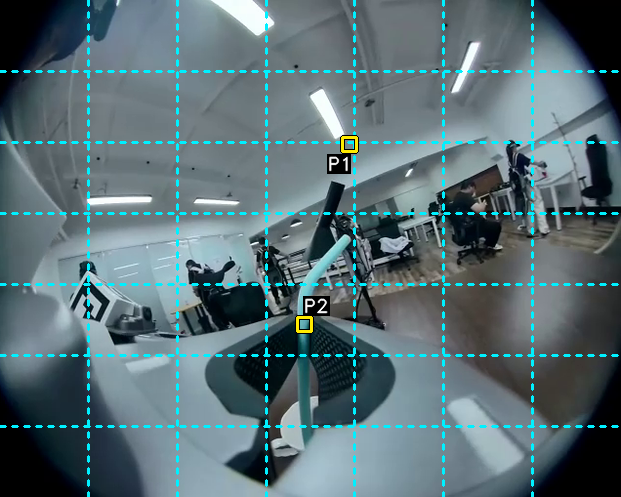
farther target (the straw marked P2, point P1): Point P1
